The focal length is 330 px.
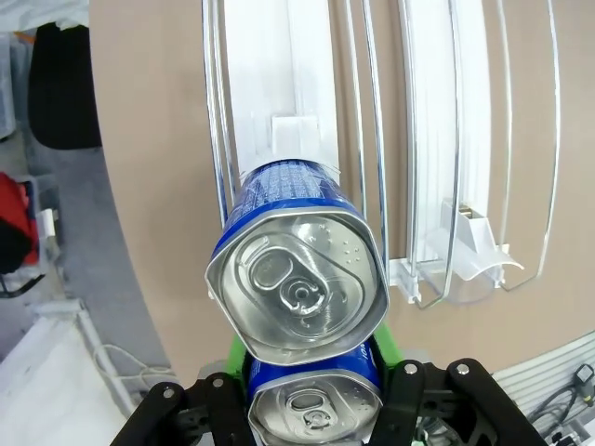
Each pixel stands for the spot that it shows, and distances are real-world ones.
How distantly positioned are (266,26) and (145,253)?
0.181m

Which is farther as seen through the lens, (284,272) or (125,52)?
(125,52)

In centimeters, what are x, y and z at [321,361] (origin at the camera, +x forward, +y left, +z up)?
(10.3, -0.5, -3.9)

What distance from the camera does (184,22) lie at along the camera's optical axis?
0.582ft

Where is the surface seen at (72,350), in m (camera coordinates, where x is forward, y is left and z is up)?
(1.176, 1.022, -0.485)

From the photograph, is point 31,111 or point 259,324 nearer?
point 259,324

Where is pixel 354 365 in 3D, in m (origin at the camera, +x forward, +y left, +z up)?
(0.104, -0.016, -0.041)

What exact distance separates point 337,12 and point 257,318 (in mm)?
195

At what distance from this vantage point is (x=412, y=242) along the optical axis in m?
0.239

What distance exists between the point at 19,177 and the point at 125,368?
0.977 metres

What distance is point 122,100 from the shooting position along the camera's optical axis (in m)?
0.192

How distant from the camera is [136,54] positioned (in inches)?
7.13

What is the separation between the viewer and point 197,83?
0.194m

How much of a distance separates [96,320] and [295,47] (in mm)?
1496

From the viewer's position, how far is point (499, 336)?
0.972 ft

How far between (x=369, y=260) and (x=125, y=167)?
0.636ft

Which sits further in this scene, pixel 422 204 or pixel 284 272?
pixel 422 204

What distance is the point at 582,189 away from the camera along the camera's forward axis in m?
0.244

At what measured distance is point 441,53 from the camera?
0.193 metres

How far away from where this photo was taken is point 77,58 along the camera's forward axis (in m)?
0.556

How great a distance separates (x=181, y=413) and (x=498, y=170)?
10.33 inches

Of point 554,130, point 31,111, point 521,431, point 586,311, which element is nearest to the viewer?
point 521,431

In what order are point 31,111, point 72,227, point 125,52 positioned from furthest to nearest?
point 72,227 → point 31,111 → point 125,52
